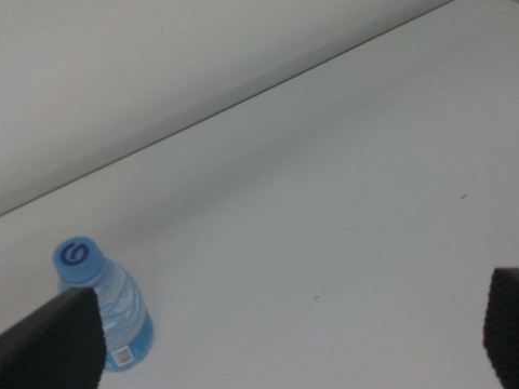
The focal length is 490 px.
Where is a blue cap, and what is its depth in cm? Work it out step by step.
Location: (77, 257)
Edges: (68, 239), (88, 280)
Span in the image = √((88 − 68)² + (280 − 239)²) = 46 px
Real span ≈ 3.3 cm
Depth = focal length × real span / span in the image = 490 × 3.3 / 46 = 35.2 cm
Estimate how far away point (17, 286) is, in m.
0.511
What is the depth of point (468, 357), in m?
0.474
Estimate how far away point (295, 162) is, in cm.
61.9
